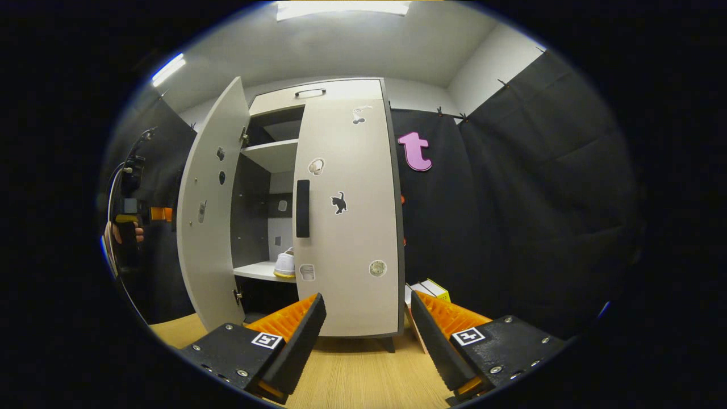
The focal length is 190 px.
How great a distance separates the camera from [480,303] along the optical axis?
71.8cm

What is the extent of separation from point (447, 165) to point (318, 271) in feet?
2.960

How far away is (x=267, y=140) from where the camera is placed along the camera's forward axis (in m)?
0.649

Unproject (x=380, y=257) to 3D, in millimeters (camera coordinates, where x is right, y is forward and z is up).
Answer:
(36, 409, -127)

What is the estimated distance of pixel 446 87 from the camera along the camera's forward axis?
166.9 centimetres

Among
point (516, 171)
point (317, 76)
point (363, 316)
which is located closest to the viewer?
point (363, 316)

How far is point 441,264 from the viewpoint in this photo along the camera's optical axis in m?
0.823

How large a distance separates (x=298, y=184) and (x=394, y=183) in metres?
0.227

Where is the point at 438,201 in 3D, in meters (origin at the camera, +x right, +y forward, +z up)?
(0.387, 0.891, 0.042)

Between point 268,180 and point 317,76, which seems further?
point 317,76

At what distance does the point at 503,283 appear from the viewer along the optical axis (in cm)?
63.2

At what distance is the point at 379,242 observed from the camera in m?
0.413

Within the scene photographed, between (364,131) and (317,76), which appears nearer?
(364,131)

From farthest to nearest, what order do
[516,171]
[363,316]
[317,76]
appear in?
[317,76]
[516,171]
[363,316]

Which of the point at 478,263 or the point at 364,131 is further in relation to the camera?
the point at 478,263

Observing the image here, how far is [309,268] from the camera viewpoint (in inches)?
15.64

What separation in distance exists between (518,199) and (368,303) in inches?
31.69

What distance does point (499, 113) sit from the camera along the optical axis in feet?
2.137

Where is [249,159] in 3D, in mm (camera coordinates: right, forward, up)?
(-421, 542, 205)

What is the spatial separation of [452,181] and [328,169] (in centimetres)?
74.2

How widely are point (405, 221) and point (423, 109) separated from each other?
4.823ft

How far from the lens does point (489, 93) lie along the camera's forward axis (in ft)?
3.286

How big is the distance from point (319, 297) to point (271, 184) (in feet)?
2.405
